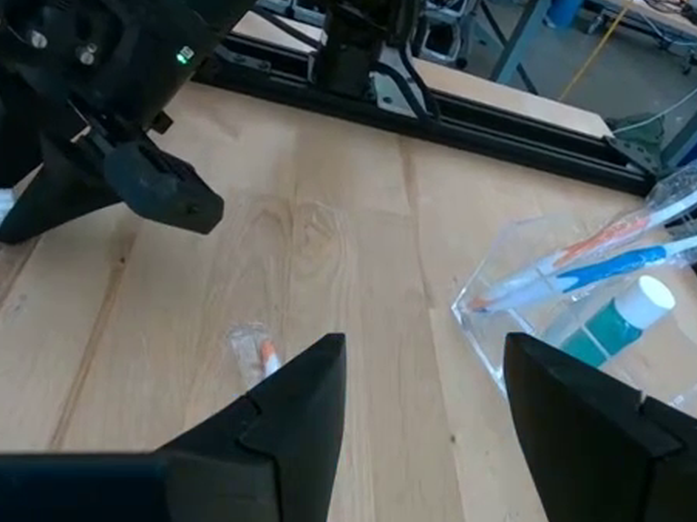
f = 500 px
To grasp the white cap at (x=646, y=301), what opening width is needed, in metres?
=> 0.03 metres
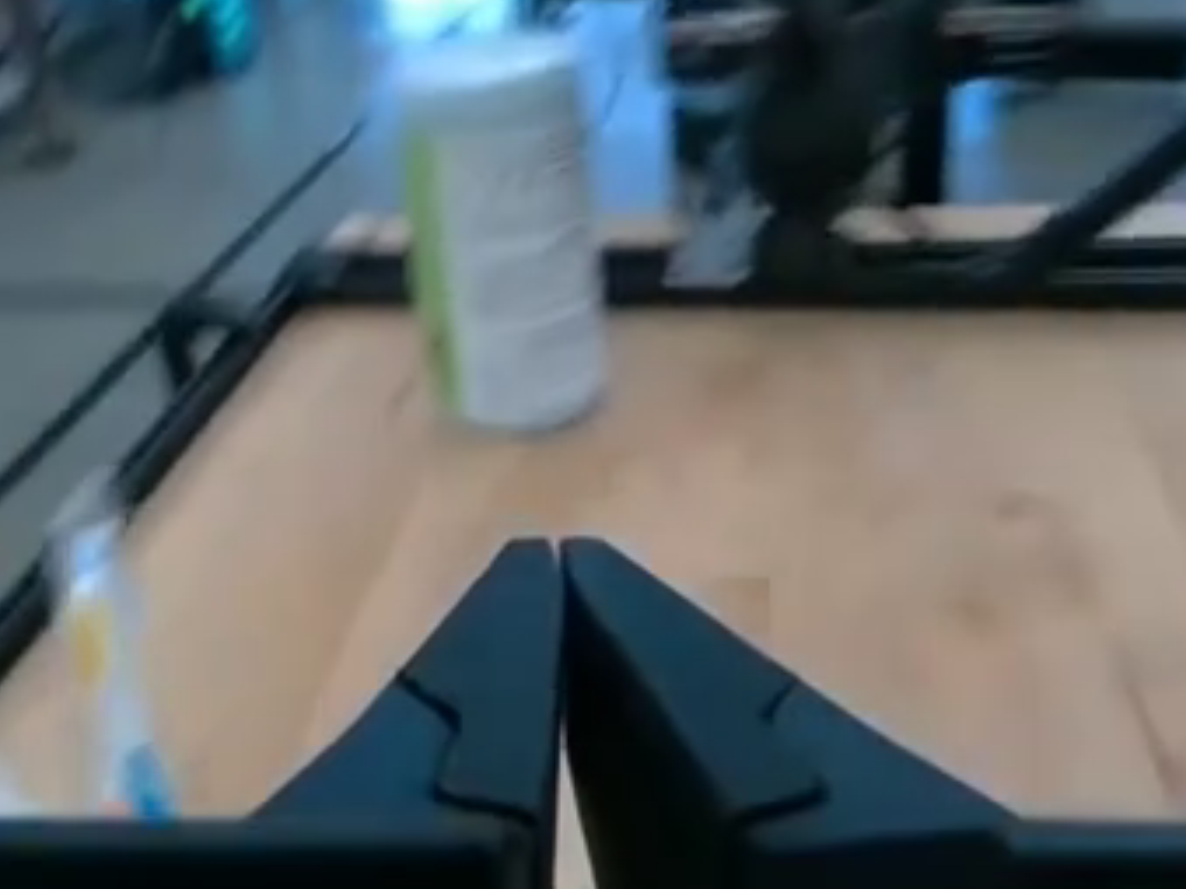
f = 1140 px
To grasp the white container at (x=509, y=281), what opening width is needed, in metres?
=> 0.10 metres
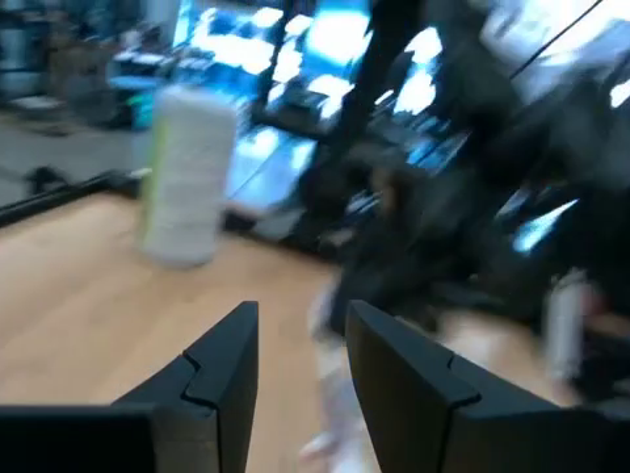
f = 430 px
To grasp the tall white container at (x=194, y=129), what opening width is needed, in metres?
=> 0.09 metres
